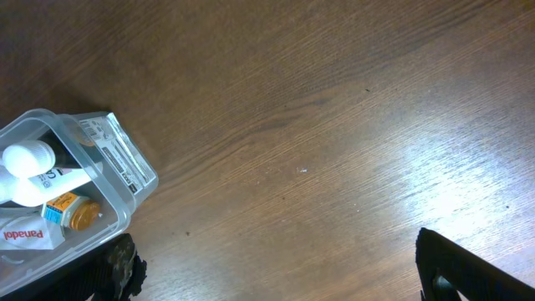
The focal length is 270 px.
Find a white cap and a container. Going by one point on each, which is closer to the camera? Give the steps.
White cap: at (28, 157), depth ≈ 22.3 cm
Container: at (92, 135), depth ≈ 26.6 cm
Comparison: 22.3 < 26.6
Closer to the camera: white cap
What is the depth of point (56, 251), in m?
0.390
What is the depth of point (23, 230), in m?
0.342
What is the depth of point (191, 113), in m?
0.322
